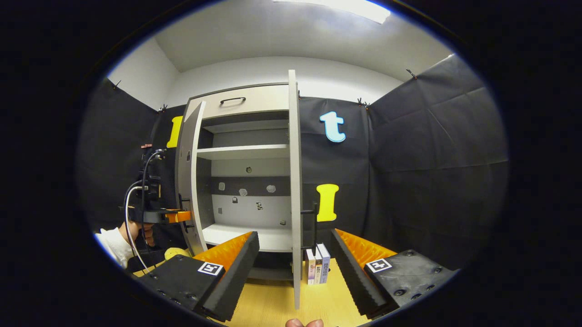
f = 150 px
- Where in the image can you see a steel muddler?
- Steel muddler not visible.
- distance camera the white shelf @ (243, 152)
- 0.547 meters.
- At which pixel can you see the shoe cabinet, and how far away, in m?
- (245, 97), 0.497 meters
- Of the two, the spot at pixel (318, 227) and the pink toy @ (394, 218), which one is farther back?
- Not in frame.
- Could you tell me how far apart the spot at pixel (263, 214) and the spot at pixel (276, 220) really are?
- 0.079 meters.
